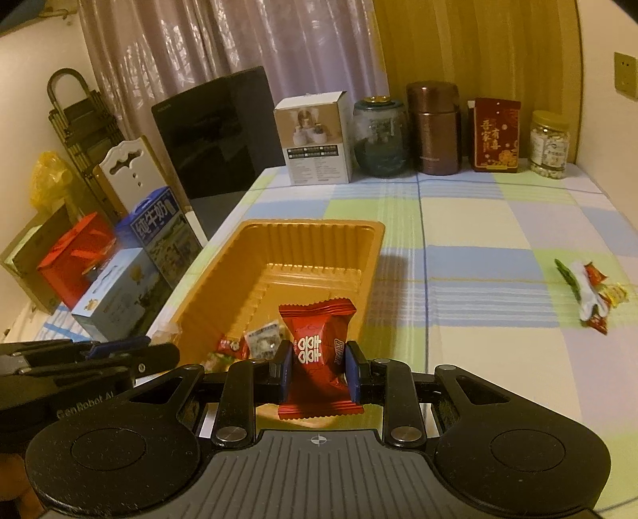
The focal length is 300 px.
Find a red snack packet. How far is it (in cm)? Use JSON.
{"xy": [318, 327], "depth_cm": 13.6}
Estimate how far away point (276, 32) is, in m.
1.13
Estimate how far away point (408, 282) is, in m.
0.38
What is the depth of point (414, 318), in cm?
33.9
